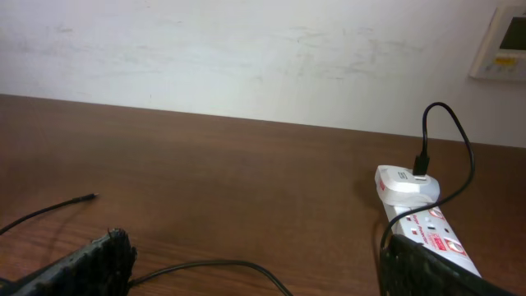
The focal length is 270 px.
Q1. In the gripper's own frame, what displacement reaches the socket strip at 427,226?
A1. Right by 7.7 inches, down by 5.6 inches, forward by 6.8 inches

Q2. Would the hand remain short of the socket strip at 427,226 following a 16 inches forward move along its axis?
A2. Nope

